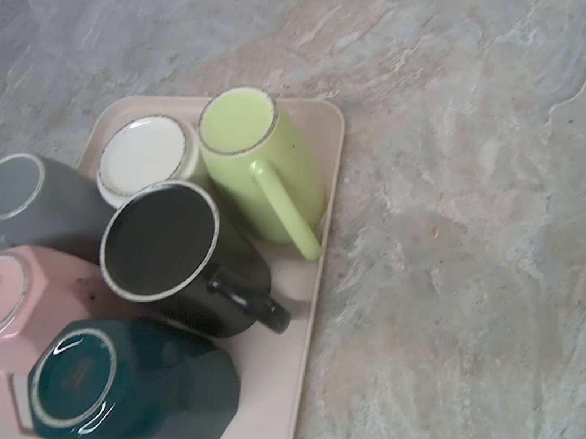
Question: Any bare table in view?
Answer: yep

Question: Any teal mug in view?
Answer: yep

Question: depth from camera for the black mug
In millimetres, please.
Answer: approximately 258 mm

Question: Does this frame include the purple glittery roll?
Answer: nope

